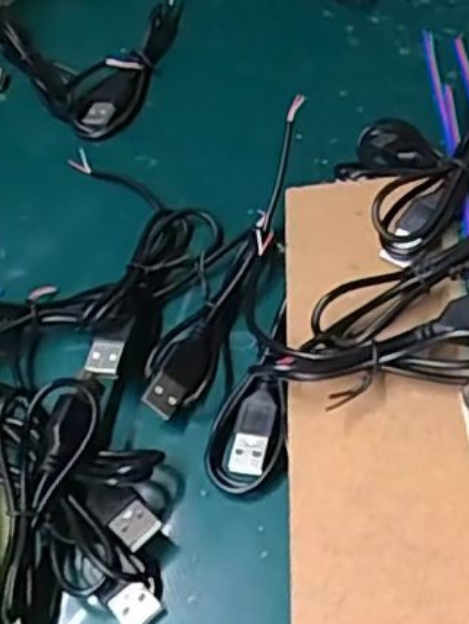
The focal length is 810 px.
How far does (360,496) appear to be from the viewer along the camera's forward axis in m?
0.228

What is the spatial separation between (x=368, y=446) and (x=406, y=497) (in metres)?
0.020

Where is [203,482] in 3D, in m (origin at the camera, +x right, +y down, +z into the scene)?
(-0.010, 0.058, 0.276)

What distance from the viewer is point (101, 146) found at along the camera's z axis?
1.270 feet

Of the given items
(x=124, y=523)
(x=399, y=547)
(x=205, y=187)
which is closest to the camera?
(x=399, y=547)

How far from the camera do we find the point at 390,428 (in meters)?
0.239

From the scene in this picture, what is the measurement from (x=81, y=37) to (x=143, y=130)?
0.340ft

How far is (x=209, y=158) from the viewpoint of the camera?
379mm

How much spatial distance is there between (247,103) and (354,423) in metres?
0.207

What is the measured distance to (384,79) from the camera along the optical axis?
0.389 metres

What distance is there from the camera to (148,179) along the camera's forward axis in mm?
371

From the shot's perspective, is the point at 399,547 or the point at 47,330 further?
the point at 47,330

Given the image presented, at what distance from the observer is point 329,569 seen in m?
0.218

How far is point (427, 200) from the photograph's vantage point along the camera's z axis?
0.907ft

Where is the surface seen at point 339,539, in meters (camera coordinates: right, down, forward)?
(0.029, 0.063, 0.222)

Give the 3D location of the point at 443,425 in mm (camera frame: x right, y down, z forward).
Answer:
(62, 34, 236)

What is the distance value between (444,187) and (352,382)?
3.25 inches

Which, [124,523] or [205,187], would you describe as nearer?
[124,523]

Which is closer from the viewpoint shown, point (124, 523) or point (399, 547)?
point (399, 547)

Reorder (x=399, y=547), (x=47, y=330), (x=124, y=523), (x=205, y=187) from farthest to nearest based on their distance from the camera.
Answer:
(x=205, y=187)
(x=47, y=330)
(x=124, y=523)
(x=399, y=547)

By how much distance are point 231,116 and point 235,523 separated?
208mm

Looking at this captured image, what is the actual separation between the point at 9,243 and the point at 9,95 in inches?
4.20

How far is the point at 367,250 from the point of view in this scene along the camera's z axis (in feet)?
0.922
